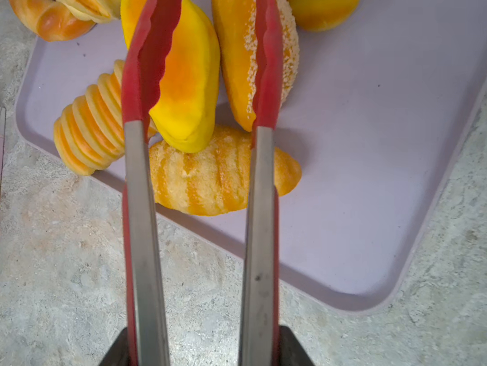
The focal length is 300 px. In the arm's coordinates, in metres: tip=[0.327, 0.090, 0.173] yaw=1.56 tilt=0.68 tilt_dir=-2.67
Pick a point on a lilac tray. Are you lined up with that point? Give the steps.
Lilac tray: at (397, 113)
Going straight down, the gripper lands at: (200, 346)
Offset right in the picture: about 0.093 m
Offset up in the picture: about 0.102 m
Picture right, in the arm's axes = (cos(yaw), sin(yaw)) = (cos(1.56), sin(1.56)) = (0.011, 1.000)
Picture up, in the arm's axes = (-sin(yaw), cos(yaw)) = (-1.000, 0.011)
Move = offset right * picture right + offset up * picture up = 0.093 * (0.011, 1.000) + 0.102 * (-1.000, 0.011) = (-0.101, 0.094) m
Goal = tip + move = (0.327, 0.090) + (-0.101, 0.094) = (0.226, 0.184) m
Distance to move = sqrt((-0.101)^2 + 0.094^2) = 0.138 m
Lined up (within 0.02 m)? 0.138 >= 0.02, so no
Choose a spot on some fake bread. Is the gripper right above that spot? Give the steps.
Fake bread: at (189, 79)
Going straight down, the gripper lands at: (200, 346)
Offset right in the picture: about -0.035 m
Offset up in the picture: about 0.115 m
Picture right, in the arm's axes = (cos(yaw), sin(yaw)) = (cos(1.56), sin(1.56)) = (0.011, 1.000)
Picture up, in the arm's axes = (-sin(yaw), cos(yaw)) = (-1.000, 0.011)
Move = offset right * picture right + offset up * picture up = -0.035 * (0.011, 1.000) + 0.115 * (-1.000, 0.011) = (-0.115, -0.034) m
Goal = tip + move = (0.327, 0.090) + (-0.115, -0.034) = (0.212, 0.056) m
Distance to move = sqrt((-0.115)^2 + (-0.034)^2) = 0.120 m
Lined up (within 0.02 m)? 0.120 >= 0.02, so no
